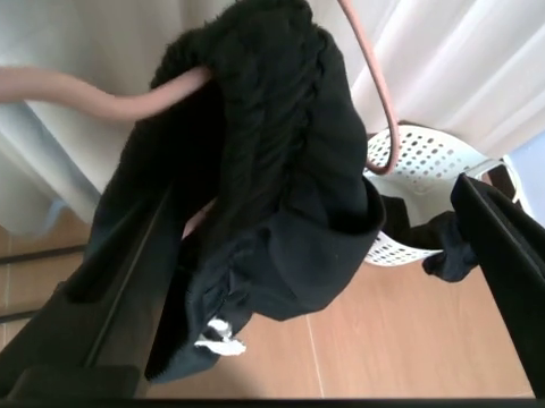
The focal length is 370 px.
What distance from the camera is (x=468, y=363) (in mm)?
1148

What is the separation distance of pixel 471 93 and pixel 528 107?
242mm

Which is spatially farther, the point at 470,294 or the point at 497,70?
the point at 470,294

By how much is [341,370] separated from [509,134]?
92.5 centimetres

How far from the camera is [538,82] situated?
0.874 metres

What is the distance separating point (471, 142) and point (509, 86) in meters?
0.309

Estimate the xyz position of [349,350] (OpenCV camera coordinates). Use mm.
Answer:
(238, 455, 1121)

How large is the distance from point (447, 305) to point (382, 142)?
0.618m

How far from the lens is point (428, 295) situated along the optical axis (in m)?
1.228

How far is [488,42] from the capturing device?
70.9 cm

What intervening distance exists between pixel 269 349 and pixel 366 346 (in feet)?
0.998

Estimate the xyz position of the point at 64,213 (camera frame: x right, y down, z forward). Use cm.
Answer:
(-66.6, 3.1, 120.8)

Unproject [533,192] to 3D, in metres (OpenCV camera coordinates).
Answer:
(0.944, -0.043, 1.265)

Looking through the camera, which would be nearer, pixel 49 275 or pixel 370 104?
pixel 370 104

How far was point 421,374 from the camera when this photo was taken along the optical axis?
1116 millimetres

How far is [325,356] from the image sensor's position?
3.630 ft

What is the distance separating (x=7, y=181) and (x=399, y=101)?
1020mm

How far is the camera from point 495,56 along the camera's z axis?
751mm

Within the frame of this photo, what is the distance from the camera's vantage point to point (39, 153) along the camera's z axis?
85.4 centimetres

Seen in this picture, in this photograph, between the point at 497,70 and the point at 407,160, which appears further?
the point at 407,160

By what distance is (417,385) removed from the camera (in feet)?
3.610
